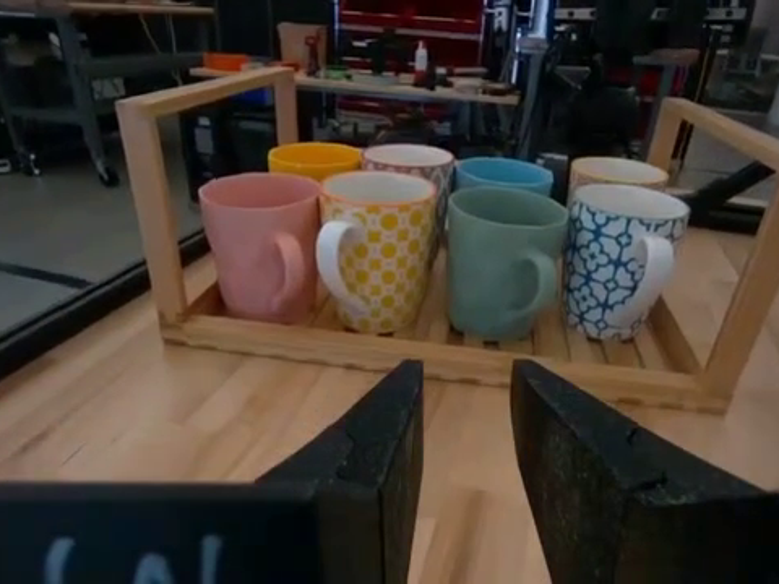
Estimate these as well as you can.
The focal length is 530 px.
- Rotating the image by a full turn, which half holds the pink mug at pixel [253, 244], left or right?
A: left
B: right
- A
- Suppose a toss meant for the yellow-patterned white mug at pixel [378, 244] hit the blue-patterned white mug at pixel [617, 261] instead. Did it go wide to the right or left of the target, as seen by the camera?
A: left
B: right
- B
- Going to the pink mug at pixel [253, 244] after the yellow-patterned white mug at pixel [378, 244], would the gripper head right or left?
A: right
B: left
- B
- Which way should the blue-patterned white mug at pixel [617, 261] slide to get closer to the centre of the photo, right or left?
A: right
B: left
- B
